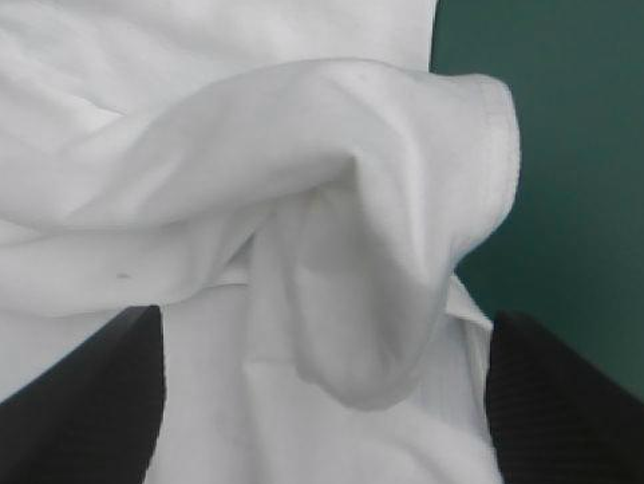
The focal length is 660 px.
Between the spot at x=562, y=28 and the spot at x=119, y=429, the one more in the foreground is the spot at x=119, y=429.
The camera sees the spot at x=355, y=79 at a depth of 196 mm.
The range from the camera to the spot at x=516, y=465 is 110 mm.
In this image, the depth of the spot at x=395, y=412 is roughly 249 mm.
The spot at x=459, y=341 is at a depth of 242 mm.
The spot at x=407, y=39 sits 235 mm from the camera.
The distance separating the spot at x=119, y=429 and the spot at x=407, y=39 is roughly 177 mm.
